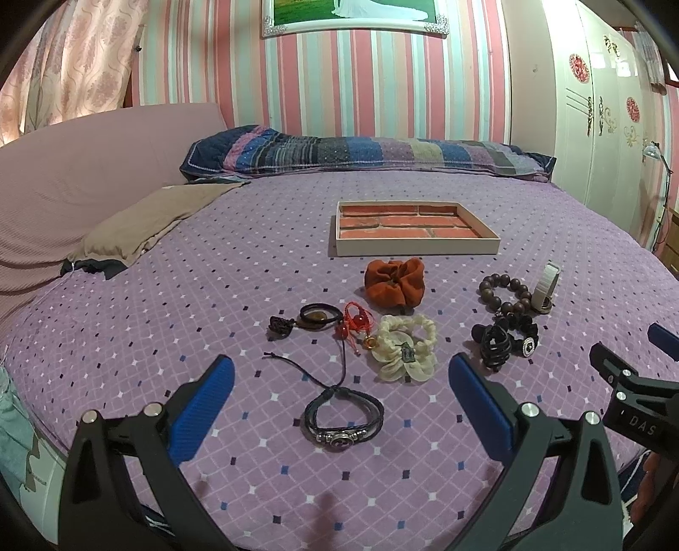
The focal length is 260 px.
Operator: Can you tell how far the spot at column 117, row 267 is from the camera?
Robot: 0.49 m.
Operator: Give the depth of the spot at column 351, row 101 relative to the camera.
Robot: 1.57 m.
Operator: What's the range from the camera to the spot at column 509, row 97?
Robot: 1.37 m.
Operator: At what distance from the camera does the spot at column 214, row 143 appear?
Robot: 1.28 m.
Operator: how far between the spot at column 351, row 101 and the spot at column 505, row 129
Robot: 1.25 m.
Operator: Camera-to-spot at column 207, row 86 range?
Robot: 1.44 m.
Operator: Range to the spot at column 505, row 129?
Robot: 1.53 m.
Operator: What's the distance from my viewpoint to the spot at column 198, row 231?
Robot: 0.65 m.
